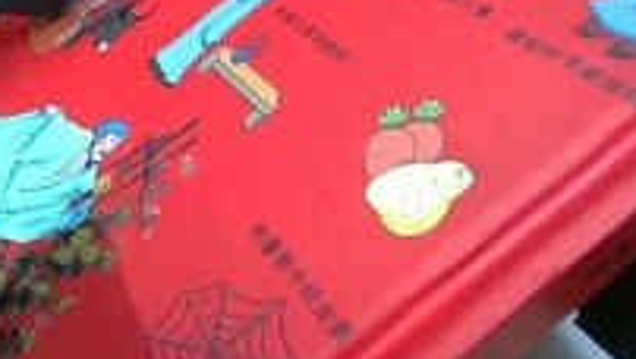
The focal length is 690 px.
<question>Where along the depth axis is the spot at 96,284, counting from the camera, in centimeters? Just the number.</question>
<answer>8.5</answer>
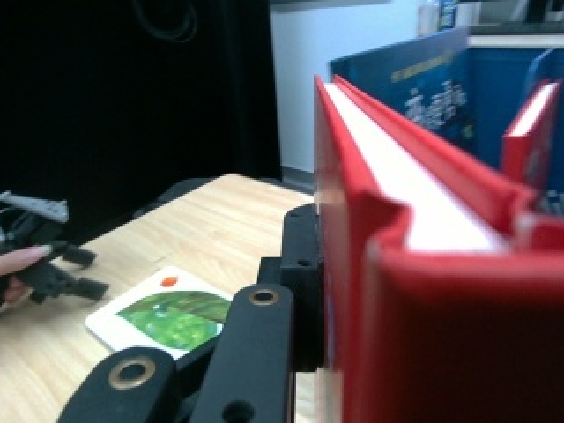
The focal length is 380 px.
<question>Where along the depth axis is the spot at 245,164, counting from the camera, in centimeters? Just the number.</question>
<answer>185.6</answer>
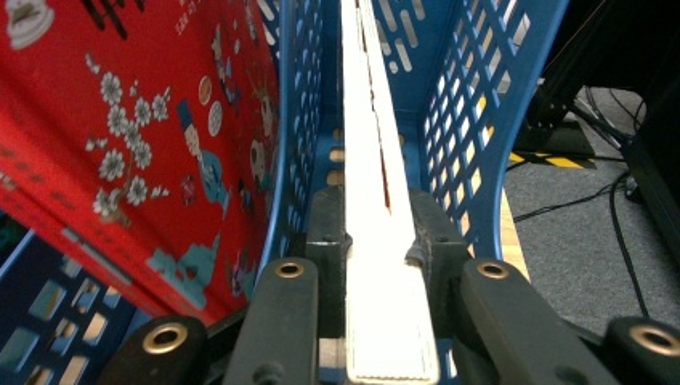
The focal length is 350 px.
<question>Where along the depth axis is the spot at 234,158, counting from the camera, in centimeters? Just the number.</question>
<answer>15.5</answer>
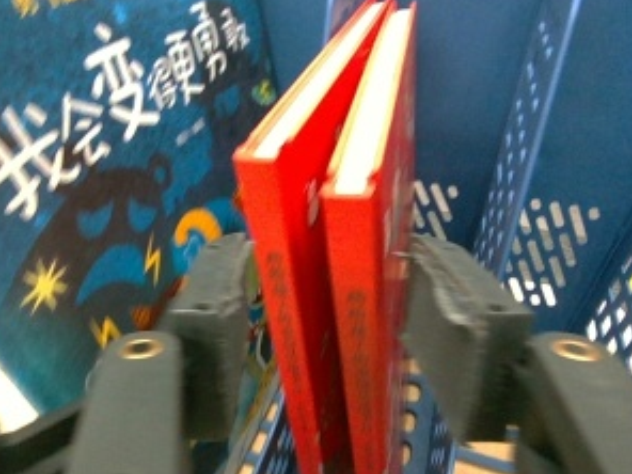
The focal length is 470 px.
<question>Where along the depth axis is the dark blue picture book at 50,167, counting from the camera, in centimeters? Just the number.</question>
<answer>14.7</answer>
